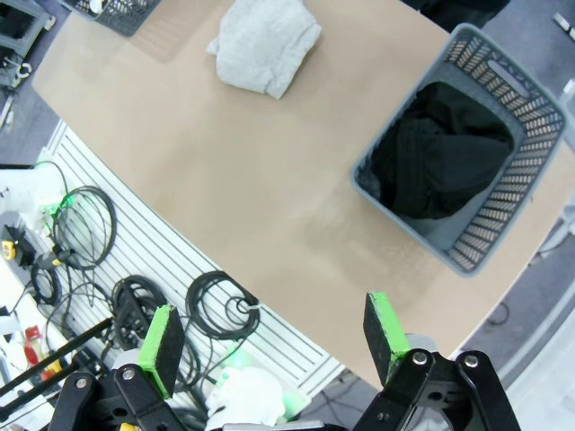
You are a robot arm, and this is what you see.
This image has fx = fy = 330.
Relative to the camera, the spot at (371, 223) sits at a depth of 52.7 cm.
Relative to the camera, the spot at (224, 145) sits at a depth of 55.8 cm.
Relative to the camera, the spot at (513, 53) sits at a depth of 117.1 cm.
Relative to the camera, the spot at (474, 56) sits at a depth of 40.3 cm.
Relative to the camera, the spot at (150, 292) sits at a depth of 76.7 cm.
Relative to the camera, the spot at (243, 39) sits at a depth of 48.2 cm.
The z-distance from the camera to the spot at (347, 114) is 51.6 cm.
